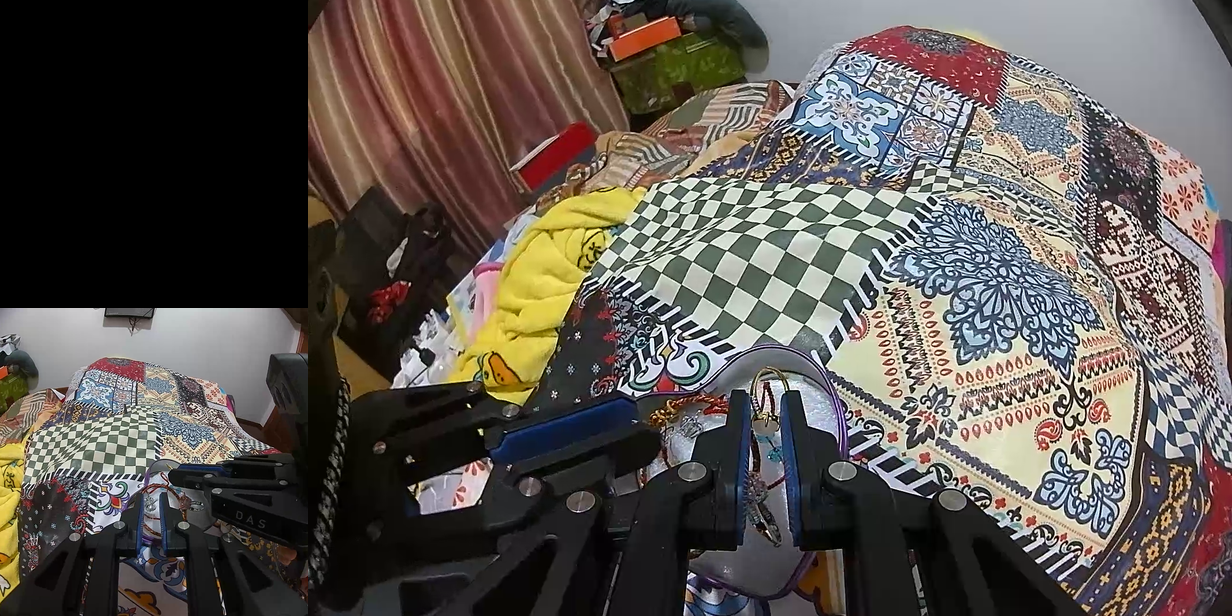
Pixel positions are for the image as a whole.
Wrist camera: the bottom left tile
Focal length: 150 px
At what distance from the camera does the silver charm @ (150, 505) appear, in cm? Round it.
15
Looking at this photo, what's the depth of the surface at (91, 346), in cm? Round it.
89
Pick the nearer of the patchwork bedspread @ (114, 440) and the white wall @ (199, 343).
patchwork bedspread
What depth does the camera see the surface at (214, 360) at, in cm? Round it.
111
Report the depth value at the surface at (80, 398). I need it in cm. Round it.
36
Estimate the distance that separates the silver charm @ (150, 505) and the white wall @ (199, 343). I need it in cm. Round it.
148
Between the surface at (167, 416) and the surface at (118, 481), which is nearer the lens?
surface at (118, 481)
